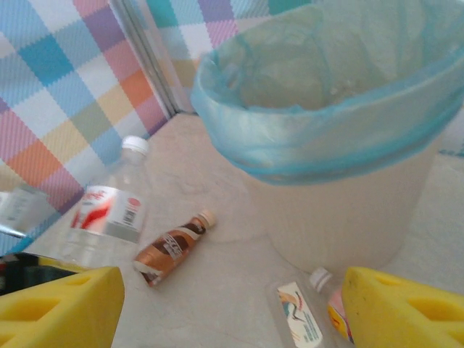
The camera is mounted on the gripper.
What's the distance to the white cap seen at (x=134, y=143) from the camera position in inches? No need to be exact. Use a full sentence.
Answer:
From where the picture was taken, the white cap seen at (x=134, y=143) is about 13 inches away.
Side offset from my fingertips to the white cap seen at (x=134, y=143) in inches? No need to be exact. Use a full sentence.
Answer:
In the left-right direction, the white cap seen at (x=134, y=143) is displaced from the claw by 4 inches left.
distance left right from fingers to the white-capped bottle seen at (x=102, y=237) in inches? No need to be exact. Use a full sentence.
Answer:
Centering the tool tip on the white-capped bottle seen at (x=102, y=237) calls for a sideways translation of 5 inches left.
